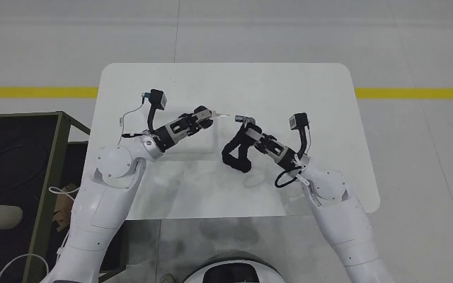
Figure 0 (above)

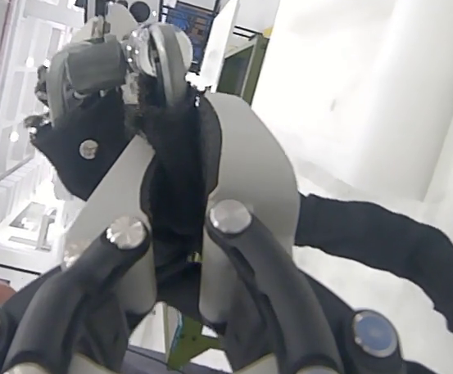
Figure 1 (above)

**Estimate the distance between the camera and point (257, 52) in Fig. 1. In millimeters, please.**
The depth at point (257, 52) in Fig. 1 is 758mm.

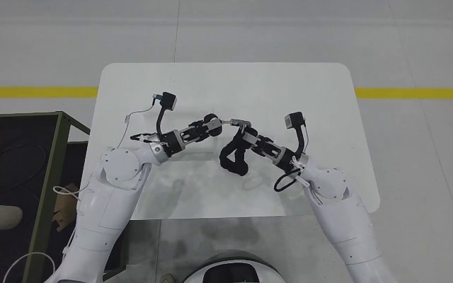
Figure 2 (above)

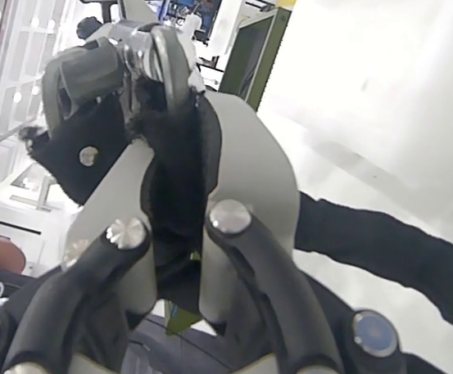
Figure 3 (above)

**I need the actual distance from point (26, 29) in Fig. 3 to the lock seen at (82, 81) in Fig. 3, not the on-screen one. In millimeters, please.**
A straight line from point (26, 29) in Fig. 3 to the lock seen at (82, 81) in Fig. 3 would be 6969mm long.

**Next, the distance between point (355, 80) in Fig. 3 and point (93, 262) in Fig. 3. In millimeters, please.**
The actual distance between point (355, 80) in Fig. 3 and point (93, 262) in Fig. 3 is close to 333mm.

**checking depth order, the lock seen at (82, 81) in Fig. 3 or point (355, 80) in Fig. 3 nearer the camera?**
Comparing how far the lock seen at (82, 81) in Fig. 3 and point (355, 80) in Fig. 3 are from the camera, the nearer is the lock seen at (82, 81) in Fig. 3.

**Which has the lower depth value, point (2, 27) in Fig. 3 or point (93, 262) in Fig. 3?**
Looking at point (2, 27) in Fig. 3 and point (93, 262) in Fig. 3, what sits nearer the lens is point (93, 262) in Fig. 3.

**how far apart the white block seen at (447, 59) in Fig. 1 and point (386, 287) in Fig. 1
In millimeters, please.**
The vector from the white block seen at (447, 59) in Fig. 1 to point (386, 287) in Fig. 1 has a length of 149mm.

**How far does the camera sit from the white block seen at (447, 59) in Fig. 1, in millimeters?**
The distance from the camera to the white block seen at (447, 59) in Fig. 1 is 238mm.

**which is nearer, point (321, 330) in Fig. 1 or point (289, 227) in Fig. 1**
Between point (321, 330) in Fig. 1 and point (289, 227) in Fig. 1, the one closer to the camera is point (321, 330) in Fig. 1.

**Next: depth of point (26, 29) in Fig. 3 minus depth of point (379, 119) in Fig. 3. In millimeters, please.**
Subtracting the depth of point (379, 119) in Fig. 3 from that of point (26, 29) in Fig. 3 gives 5460mm.

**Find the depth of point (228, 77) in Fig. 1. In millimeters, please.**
The estimated depth of point (228, 77) in Fig. 1 from the camera is 1047mm.

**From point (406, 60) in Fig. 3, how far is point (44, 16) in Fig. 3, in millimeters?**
Point (406, 60) in Fig. 3 and point (44, 16) in Fig. 3 sit about 6948mm from each other.

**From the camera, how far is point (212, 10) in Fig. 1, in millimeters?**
Point (212, 10) in Fig. 1 appears at a camera distance of 5348mm.

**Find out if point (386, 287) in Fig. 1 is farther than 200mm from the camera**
Yes.

